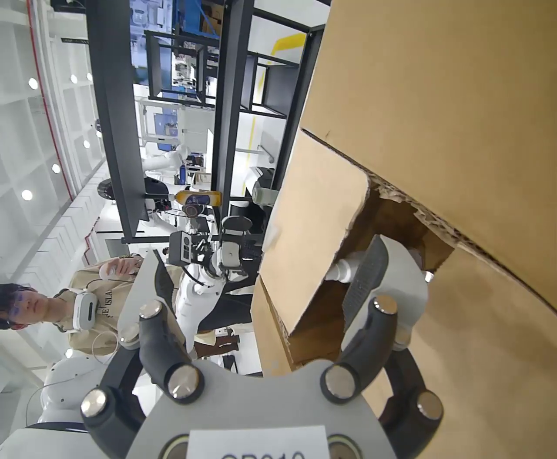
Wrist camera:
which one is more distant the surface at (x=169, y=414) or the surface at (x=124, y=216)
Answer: surface at (x=124, y=216)
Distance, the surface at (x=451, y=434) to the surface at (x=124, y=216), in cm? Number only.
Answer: 80.5
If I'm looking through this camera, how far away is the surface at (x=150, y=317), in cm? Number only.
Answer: 7.7
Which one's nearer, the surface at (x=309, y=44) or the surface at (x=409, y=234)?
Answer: surface at (x=409, y=234)
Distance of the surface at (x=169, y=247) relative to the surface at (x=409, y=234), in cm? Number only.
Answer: 39.9
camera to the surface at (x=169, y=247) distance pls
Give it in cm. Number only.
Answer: 40.6
